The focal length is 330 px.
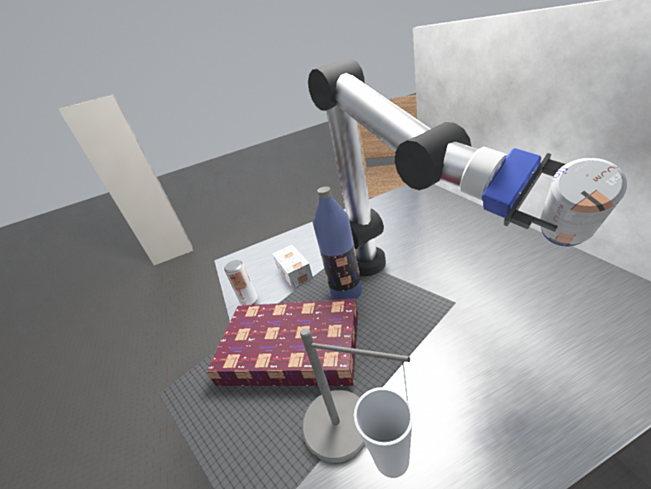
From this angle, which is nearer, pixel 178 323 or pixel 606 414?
pixel 606 414

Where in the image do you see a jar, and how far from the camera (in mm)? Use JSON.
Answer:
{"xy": [582, 199], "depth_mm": 384}

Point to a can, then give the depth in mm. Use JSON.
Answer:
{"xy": [241, 282], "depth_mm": 906}

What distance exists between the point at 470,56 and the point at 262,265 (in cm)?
88.8

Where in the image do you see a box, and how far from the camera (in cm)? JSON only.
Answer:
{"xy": [278, 345], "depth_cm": 73.8}

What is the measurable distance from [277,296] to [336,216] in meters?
0.339

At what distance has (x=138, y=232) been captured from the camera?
2.422 meters

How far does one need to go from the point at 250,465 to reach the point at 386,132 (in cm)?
64.4

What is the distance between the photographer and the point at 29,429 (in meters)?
1.548

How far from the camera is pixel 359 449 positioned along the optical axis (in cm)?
56.9

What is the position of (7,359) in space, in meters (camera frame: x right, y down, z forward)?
(-1.927, 0.698, 1.998)

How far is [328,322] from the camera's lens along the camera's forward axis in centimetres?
76.6

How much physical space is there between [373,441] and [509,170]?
401 millimetres

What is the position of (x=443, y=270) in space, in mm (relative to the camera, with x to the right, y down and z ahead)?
(324, 71, 915)

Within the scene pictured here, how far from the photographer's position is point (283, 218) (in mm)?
2803

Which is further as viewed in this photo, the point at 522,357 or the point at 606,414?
the point at 522,357

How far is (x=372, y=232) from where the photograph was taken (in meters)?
0.898

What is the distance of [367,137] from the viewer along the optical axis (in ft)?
6.609

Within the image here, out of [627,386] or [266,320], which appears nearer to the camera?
[627,386]

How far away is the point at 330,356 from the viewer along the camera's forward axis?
687mm
